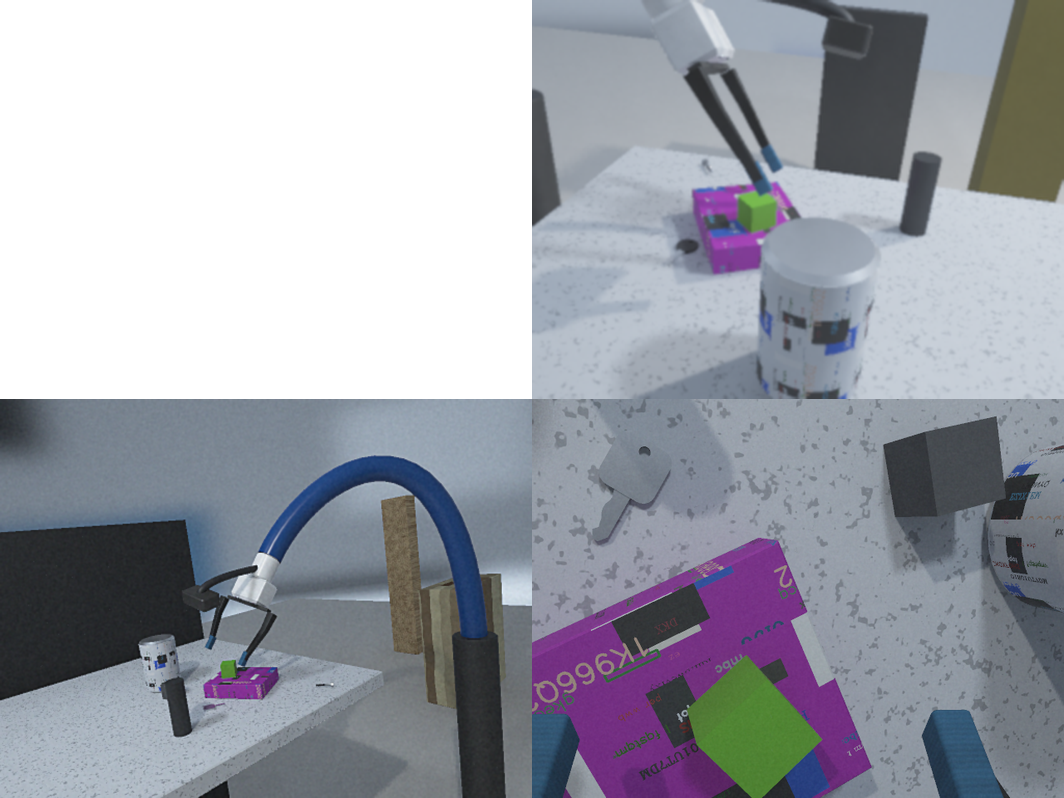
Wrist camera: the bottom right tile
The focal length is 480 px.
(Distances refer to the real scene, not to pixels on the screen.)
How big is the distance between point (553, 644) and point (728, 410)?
0.337 ft

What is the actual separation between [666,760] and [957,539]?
15.2 centimetres

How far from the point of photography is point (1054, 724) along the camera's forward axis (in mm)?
254

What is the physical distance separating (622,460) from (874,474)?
9.9cm

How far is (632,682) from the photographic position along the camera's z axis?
6.08 inches

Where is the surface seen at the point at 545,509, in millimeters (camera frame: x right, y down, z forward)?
(-87, -31, 163)

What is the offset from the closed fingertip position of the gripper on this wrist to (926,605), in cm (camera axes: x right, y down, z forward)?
(6.8, -2.9, 9.6)

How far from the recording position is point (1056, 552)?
18.6 cm

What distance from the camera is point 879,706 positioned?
219mm

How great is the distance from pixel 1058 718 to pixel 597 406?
0.256 metres

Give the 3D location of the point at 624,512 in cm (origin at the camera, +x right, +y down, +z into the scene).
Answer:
(-6.3, -3.1, 17.2)

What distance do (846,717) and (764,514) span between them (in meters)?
0.083

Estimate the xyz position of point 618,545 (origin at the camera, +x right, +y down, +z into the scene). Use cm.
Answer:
(-6.6, -2.0, 17.3)

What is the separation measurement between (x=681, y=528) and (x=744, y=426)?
4.5cm

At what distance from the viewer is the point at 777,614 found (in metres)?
0.167

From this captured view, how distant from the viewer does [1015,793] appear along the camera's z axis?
0.253 metres

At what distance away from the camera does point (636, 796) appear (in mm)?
160

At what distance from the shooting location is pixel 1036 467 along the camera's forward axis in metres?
0.204

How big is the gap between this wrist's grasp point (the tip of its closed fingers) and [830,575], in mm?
93

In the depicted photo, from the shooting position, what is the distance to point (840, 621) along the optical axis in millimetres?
206
